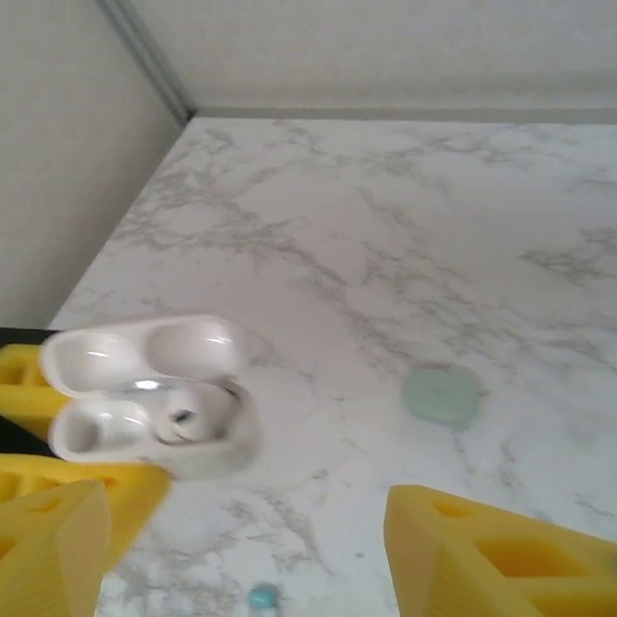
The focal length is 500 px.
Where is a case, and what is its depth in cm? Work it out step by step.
Location: (156, 400)
Edges: (61, 411), (246, 391)
Size in pixels = sqrt((246 - 61)**2 + (411 - 391)**2) = 186 px
Actual size ~ 5.7 cm
Distance from the camera = focal length * actual size / size in pixels = 500 * 5.7 / 186 = 15.3 cm
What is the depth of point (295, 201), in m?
0.634
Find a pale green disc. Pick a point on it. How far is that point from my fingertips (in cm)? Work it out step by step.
Where the fingertips would meet: pixel (251, 499), depth ~ 9.4 cm
Pale green disc: pixel (440, 395), depth ~ 43.4 cm
Ahead = object depth - fingertip depth = 43.4 - 9.4 = 34.0 cm
Right of the fingertips ~ 16.7 cm
Down from the fingertips ~ 4.0 cm
Total distance = sqrt(ahead**2 + right**2 + down**2) = sqrt(34.0**2 + 16.7**2 + 4.0**2) = 38.1 cm
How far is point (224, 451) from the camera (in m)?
0.135
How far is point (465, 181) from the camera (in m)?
0.537
